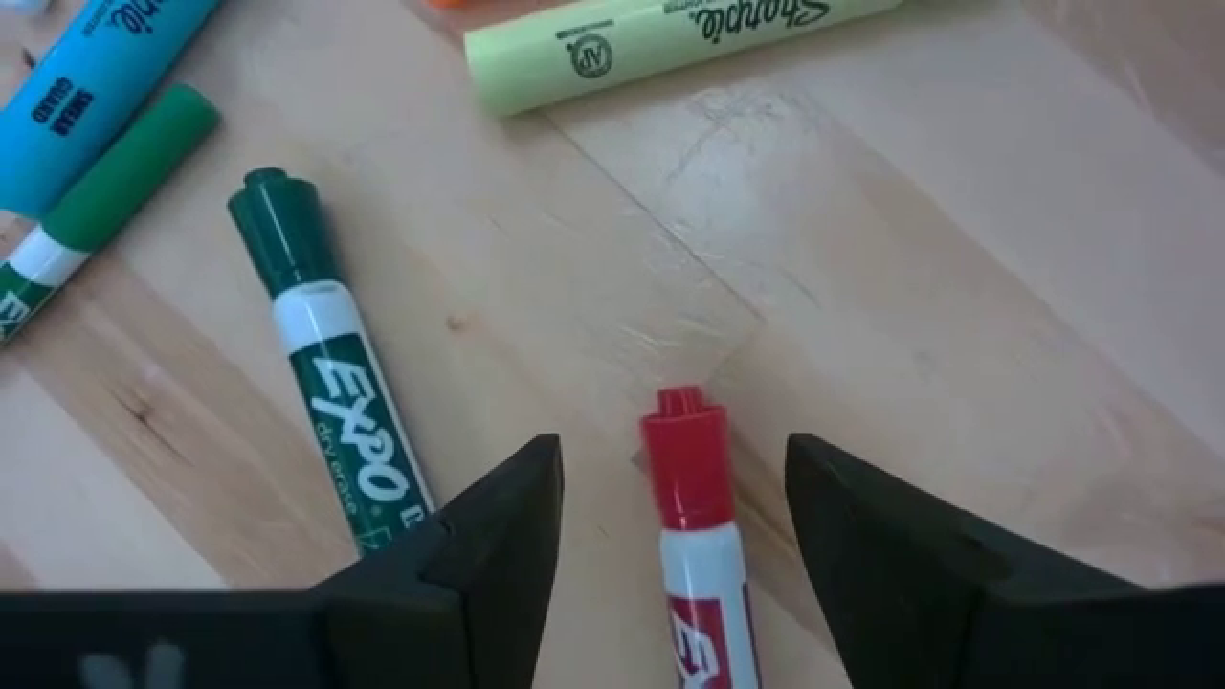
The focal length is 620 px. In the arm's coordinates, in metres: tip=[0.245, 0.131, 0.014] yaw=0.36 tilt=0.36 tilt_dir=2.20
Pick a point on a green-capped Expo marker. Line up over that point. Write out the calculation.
Green-capped Expo marker: pixel (330, 391)
Going straight down, the gripper lands at: (674, 439)
Gap right in the image ≈ -0.072 m
Gap up in the image ≈ 0.009 m
Image right, in the arm's axes = (cos(yaw), sin(yaw)) = (cos(0.36), sin(0.36)) = (0.936, 0.352)
Image up, in the arm's axes = (-sin(yaw), cos(yaw)) = (-0.352, 0.936)
Move = gap right * image right + gap up * image up = -0.072 * (0.936, 0.352) + 0.009 * (-0.352, 0.936) = (-0.071, -0.017) m
New position = tip + move = (0.245, 0.131) + (-0.071, -0.017) = (0.174, 0.114) m
Length of the move = sqrt((-0.071)^2 + (-0.017)^2) = 0.073 m
Lined up to begin with (within 0.02 m)? 0.073 >= 0.02, so no
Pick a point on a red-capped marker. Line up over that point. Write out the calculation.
Red-capped marker: pixel (693, 527)
Going straight down, the gripper lands at: (674, 439)
Gap right in the image ≈ 0.003 m
Gap up in the image ≈ -0.016 m
Image right, in the arm's axes = (cos(yaw), sin(yaw)) = (cos(0.36), sin(0.36)) = (0.936, 0.352)
Image up, in the arm's axes = (-sin(yaw), cos(yaw)) = (-0.352, 0.936)
Move = gap right * image right + gap up * image up = 0.003 * (0.936, 0.352) + (-0.016) * (-0.352, 0.936) = (0.008, -0.014) m
New position = tip + move = (0.245, 0.131) + (0.008, -0.014) = (0.253, 0.117) m
Length of the move = sqrt(0.008^2 + (-0.014)^2) = 0.016 m
Lined up to begin with (within 0.02 m)? 0.016 < 0.02, so yes
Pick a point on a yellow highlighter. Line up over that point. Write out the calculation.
Yellow highlighter: pixel (682, 39)
Going straight down, the gripper lands at: (674, 439)
Gap right in the image ≈ 0.001 m
Gap up in the image ≈ 0.082 m
Image right, in the arm's axes = (cos(yaw), sin(yaw)) = (cos(0.36), sin(0.36)) = (0.936, 0.352)
Image up, in the arm's axes = (-sin(yaw), cos(yaw)) = (-0.352, 0.936)
Move = gap right * image right + gap up * image up = 0.001 * (0.936, 0.352) + 0.082 * (-0.352, 0.936) = (-0.028, 0.077) m
New position = tip + move = (0.245, 0.131) + (-0.028, 0.077) = (0.217, 0.208) m
Length of the move = sqrt((-0.028)^2 + 0.077^2) = 0.082 m
Lined up to begin with (within 0.02 m)? 0.082 >= 0.02, so no
